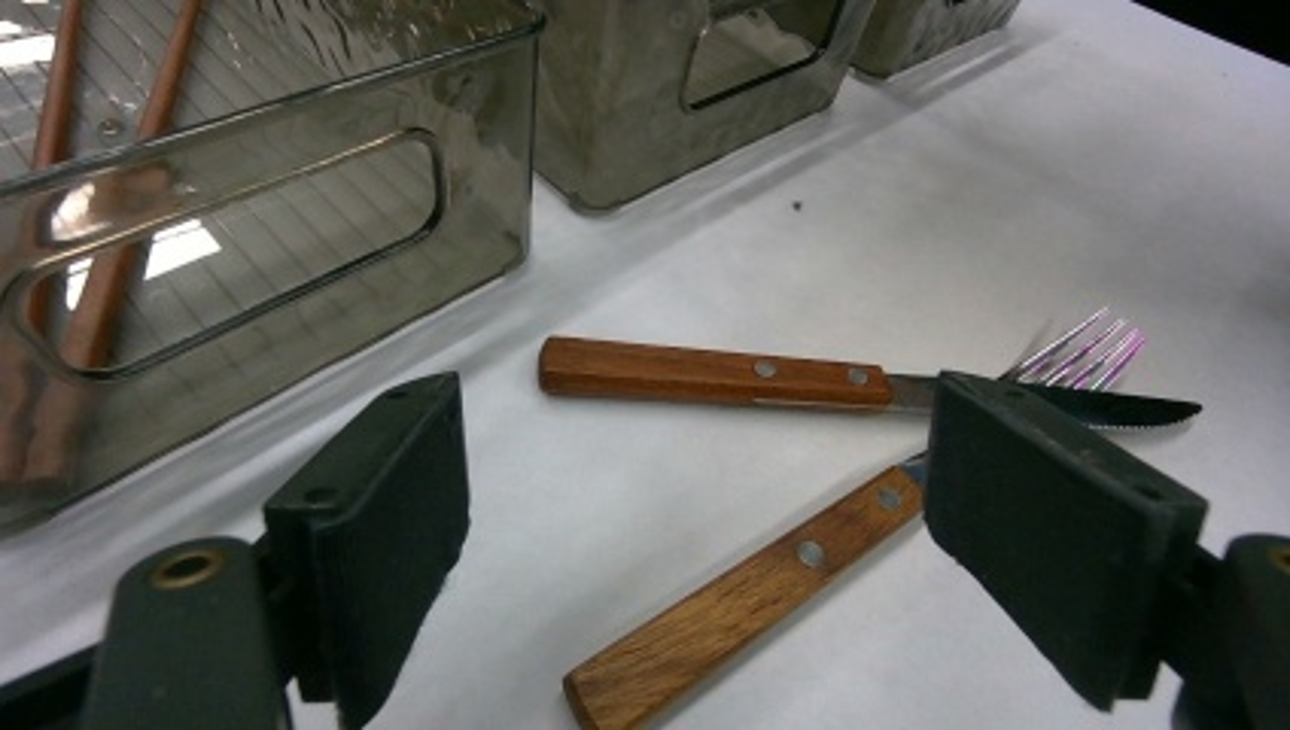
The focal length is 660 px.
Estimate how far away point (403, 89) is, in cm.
13.5
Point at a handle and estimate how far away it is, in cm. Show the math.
Pixel: (661, 661)
Edge pixels: (729, 573), (765, 629)
Size in pixels = √((765 - 729)² + (629 - 573)²) = 67 px
Actual size ≈ 1.4 cm
Distance = focal length × actual size / size in pixels = 660 × 1.4 / 67 = 13.8 cm
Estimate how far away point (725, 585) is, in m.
0.146
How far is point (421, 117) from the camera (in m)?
0.143
